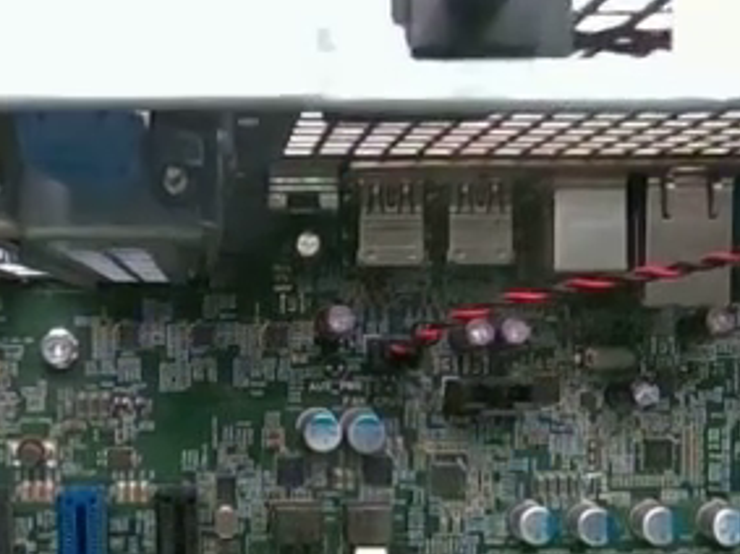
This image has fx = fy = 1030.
**How far into the scene is the point at (x=686, y=395), counting from the camera?**
9.3 in.

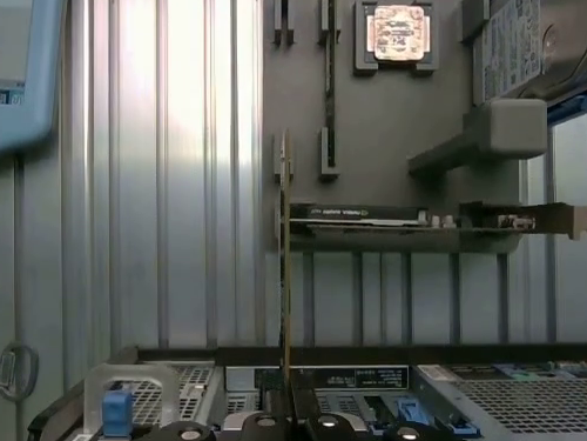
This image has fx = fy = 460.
**How far into the scene is the point at (x=491, y=149), counting from the camera?**
9.6 in.

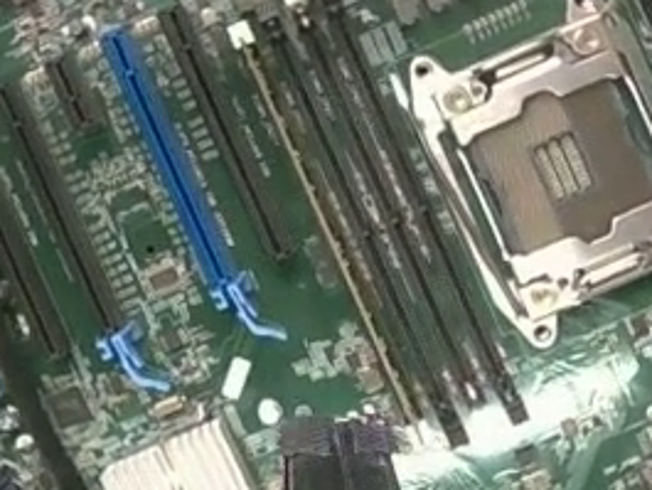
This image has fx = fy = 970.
**How far into the scene is the point at (x=252, y=237), counting from the camera?**
12.8 in.

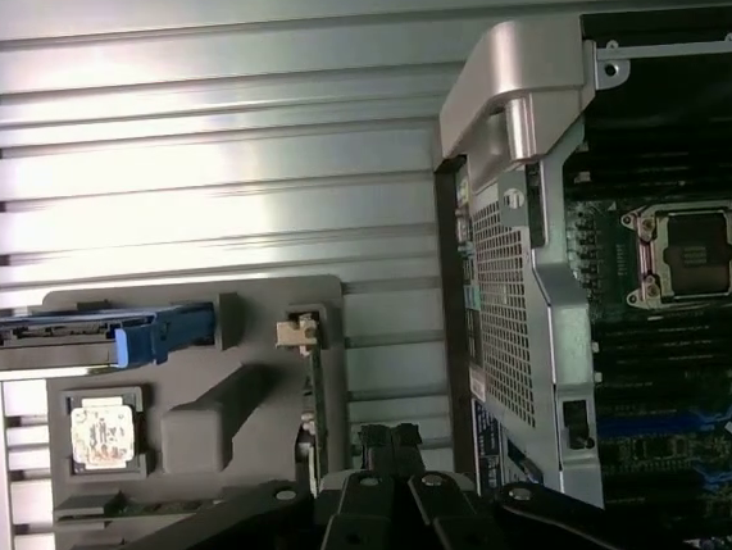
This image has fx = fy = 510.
**How far into the scene is the point at (x=545, y=322), counting from the camera?**
8.2 in.

